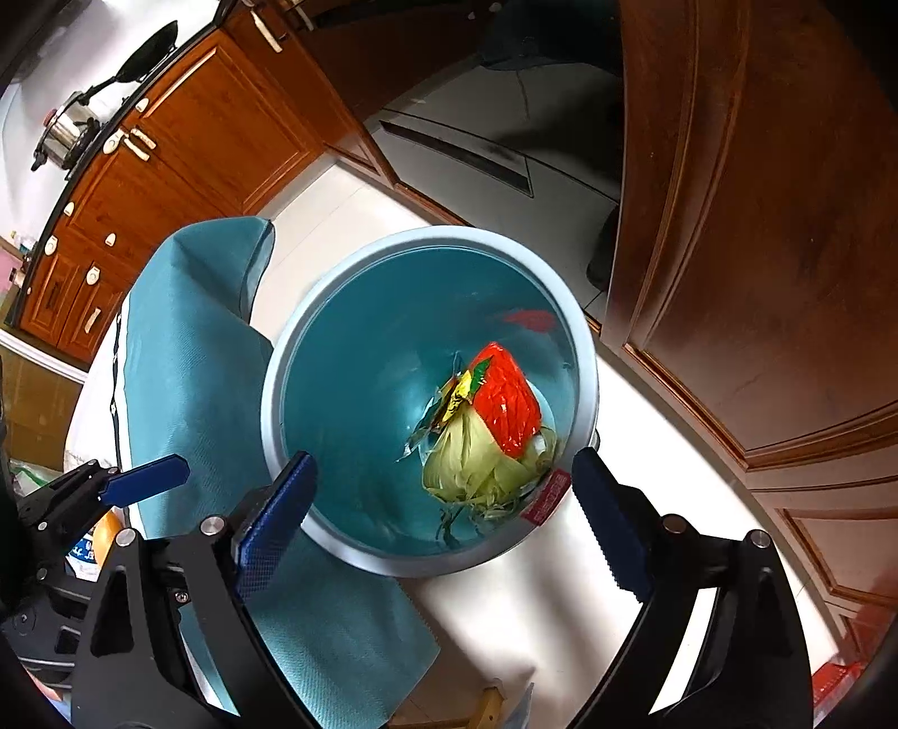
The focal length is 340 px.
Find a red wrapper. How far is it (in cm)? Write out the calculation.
Location: (508, 401)
Edge pixels: (476, 356), (530, 439)
Size in pixels = sqrt((530 - 476)**2 + (439 - 356)**2) = 99 px
Real size ~ 9.5 cm
Depth = focal length * real size / size in pixels = 340 * 9.5 / 99 = 32.6 cm
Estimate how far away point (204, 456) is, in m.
0.186
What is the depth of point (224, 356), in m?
0.272
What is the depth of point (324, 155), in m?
1.040
